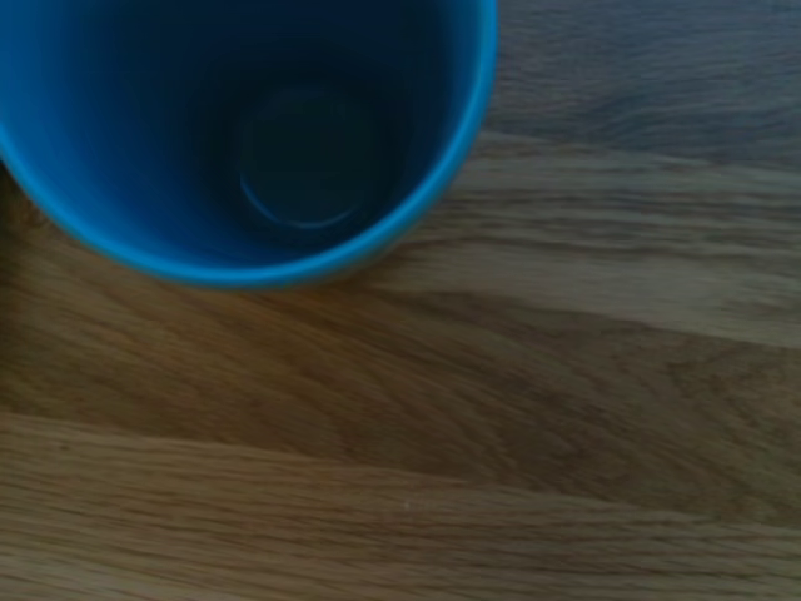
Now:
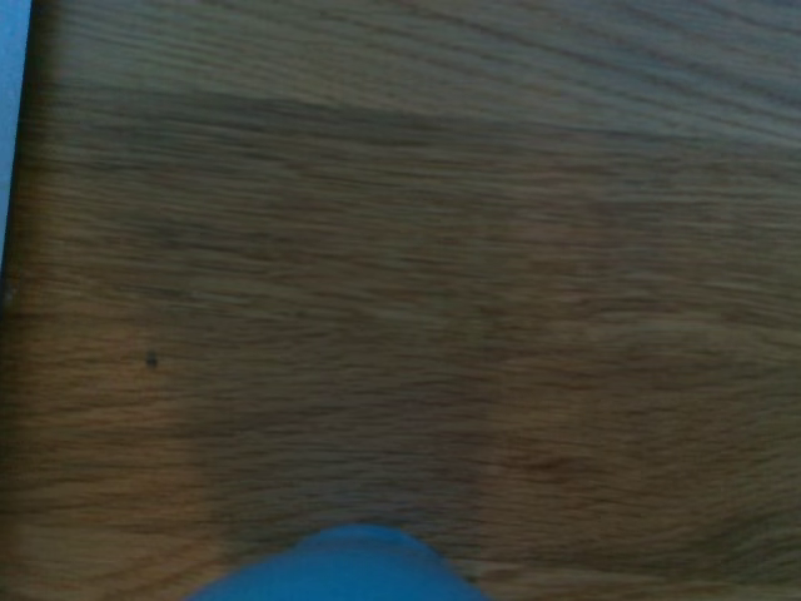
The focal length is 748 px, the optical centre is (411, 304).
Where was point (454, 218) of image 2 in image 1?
out of view
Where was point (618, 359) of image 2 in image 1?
out of view
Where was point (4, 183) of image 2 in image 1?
out of view
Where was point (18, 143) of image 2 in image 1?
out of view
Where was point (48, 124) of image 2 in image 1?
out of view
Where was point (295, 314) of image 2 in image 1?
out of view
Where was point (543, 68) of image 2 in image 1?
out of view
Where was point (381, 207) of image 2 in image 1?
out of view
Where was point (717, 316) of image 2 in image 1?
out of view
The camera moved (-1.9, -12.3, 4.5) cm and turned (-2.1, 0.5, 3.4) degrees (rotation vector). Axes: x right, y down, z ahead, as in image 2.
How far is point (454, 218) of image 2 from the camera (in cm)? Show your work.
In image 1: out of view, so can't triangulate
Estimated depth ≈ 18.5 cm
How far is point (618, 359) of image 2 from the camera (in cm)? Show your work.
In image 1: out of view, so can't triangulate
Estimated depth ≈ 18.4 cm
